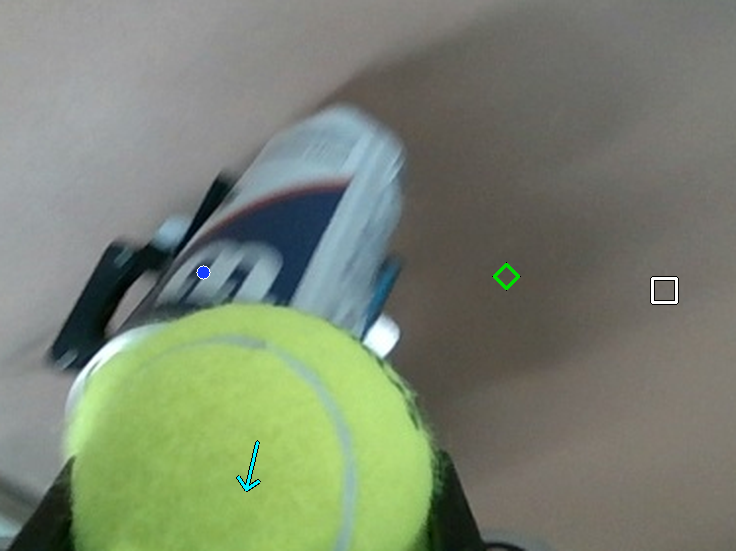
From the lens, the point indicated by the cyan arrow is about 4.8 in away.
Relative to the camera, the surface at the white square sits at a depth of 16.8 in.
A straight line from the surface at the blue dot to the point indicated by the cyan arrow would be 5.1 in long.
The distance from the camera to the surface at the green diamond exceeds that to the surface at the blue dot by 7.6 in.
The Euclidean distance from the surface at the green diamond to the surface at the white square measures 3.3 in.
